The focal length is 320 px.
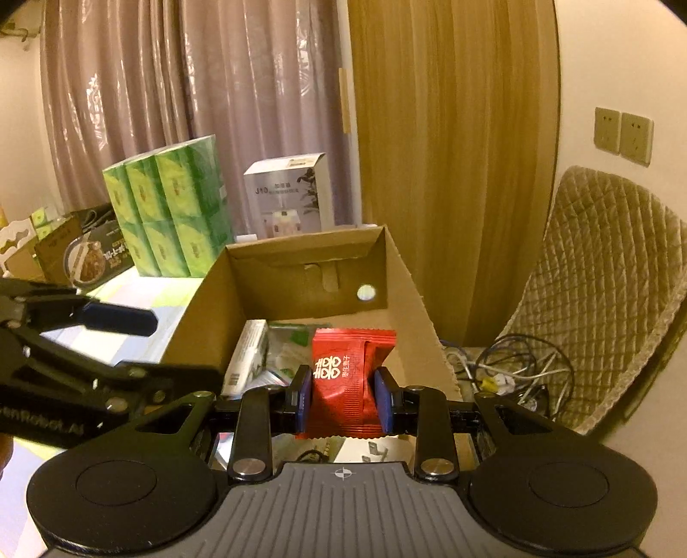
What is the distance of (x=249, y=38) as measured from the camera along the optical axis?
1.05 metres

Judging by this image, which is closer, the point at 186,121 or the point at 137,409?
the point at 137,409

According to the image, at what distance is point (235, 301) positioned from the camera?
0.41 meters

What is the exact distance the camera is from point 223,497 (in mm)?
48

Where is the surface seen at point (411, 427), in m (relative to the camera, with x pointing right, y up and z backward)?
(0.022, -0.042, -0.096)

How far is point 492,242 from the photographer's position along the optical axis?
745mm

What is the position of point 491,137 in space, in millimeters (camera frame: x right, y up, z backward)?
(333, 354, -597)

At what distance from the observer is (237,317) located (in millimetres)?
408

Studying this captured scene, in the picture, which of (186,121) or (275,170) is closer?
(275,170)

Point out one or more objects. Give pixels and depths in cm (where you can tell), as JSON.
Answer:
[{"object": "dark printed box", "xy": [92, 253], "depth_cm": 58.1}, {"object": "quilted tan cover", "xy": [610, 279], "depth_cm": 42.0}, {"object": "small cardboard carton", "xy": [56, 253]}, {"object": "wooden door", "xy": [451, 150], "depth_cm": 61.9}, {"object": "white humidifier carton", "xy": [292, 195], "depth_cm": 53.8}, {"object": "pleated mauve curtain", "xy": [193, 86], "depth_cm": 113.8}]

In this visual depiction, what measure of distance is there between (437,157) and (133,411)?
27.50 inches

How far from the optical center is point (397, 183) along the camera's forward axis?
66.5cm

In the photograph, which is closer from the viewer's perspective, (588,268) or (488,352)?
(588,268)

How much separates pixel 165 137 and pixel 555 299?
5.485 ft

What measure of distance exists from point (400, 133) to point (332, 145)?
83.0cm

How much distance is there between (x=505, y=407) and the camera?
3.07 inches

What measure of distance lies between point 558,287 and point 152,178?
0.84m

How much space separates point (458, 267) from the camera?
0.79m
